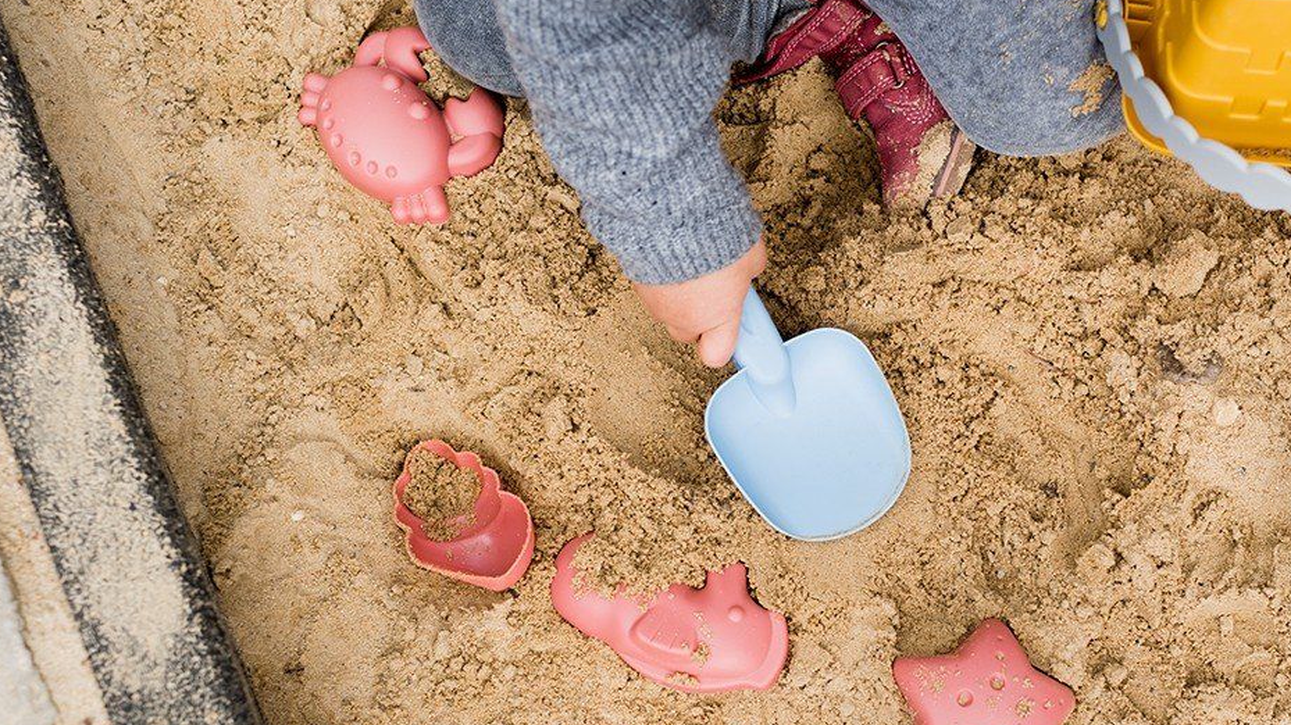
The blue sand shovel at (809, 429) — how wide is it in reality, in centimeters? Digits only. 8.7
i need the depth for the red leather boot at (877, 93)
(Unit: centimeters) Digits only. 77.4
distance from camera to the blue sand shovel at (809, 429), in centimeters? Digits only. 76.9
